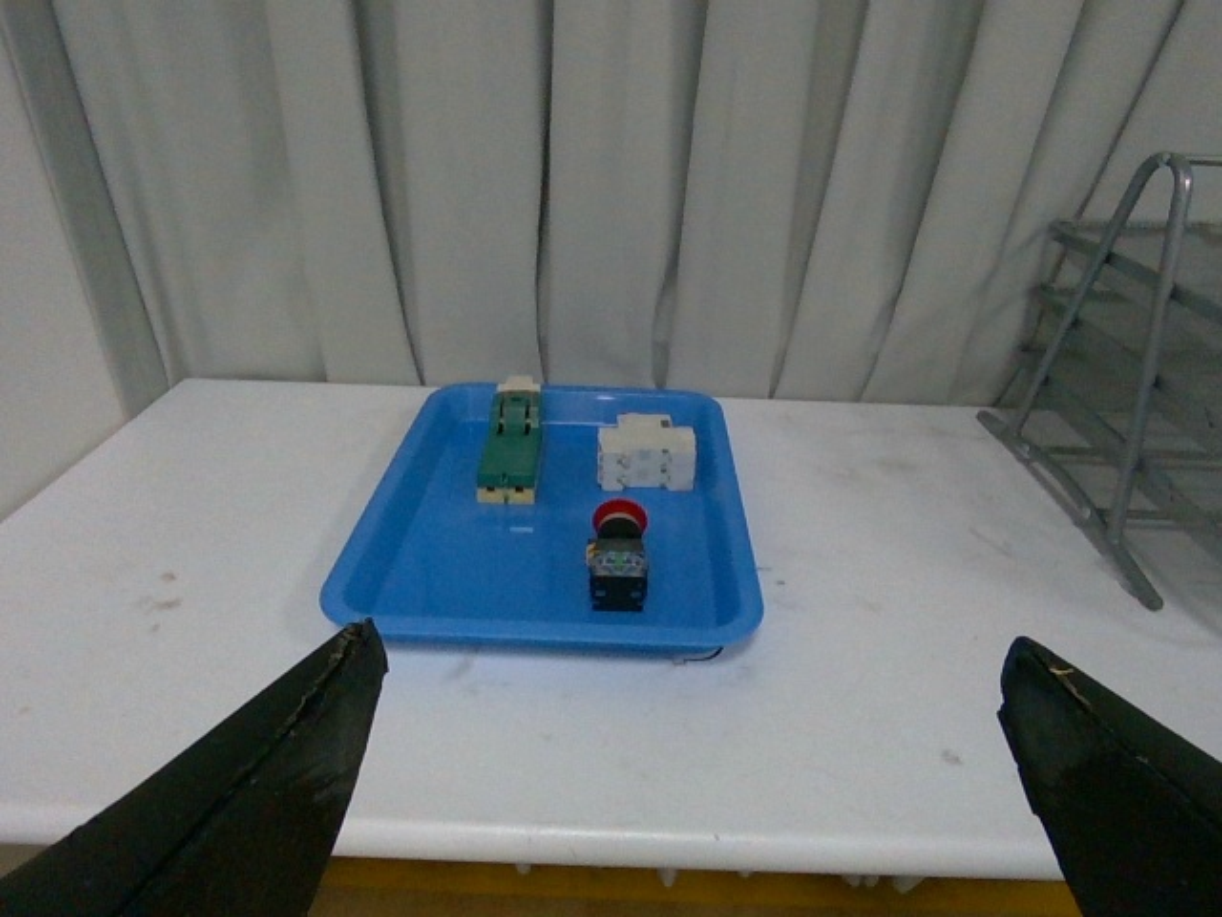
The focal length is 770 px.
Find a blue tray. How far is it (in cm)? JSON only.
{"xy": [447, 568], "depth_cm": 52.9}
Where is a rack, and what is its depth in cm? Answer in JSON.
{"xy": [1148, 354], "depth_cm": 49.9}
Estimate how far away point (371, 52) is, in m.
0.593
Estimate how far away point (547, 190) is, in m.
0.661
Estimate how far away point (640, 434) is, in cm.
62.1
